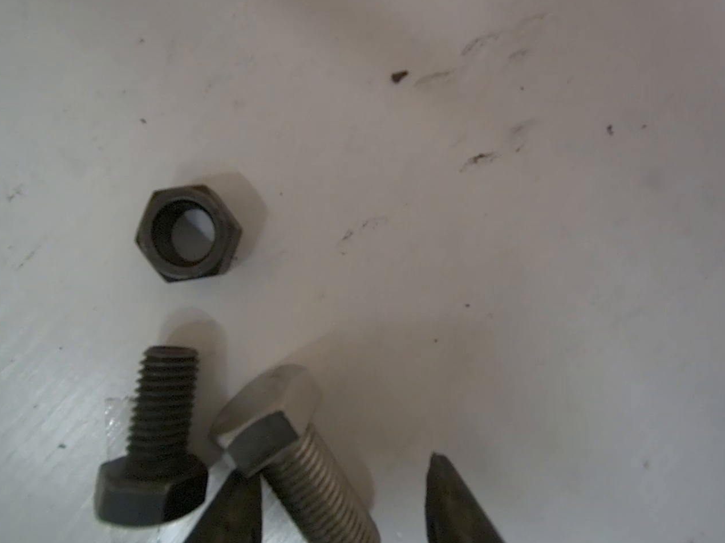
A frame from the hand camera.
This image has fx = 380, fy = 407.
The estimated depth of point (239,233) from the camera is 0.093 metres.
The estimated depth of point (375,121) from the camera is 0.104 metres.
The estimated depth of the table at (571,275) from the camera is 0.115 metres.
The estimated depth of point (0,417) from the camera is 0.092 metres.
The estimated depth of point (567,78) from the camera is 0.113 metres.
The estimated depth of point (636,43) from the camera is 0.116 metres.
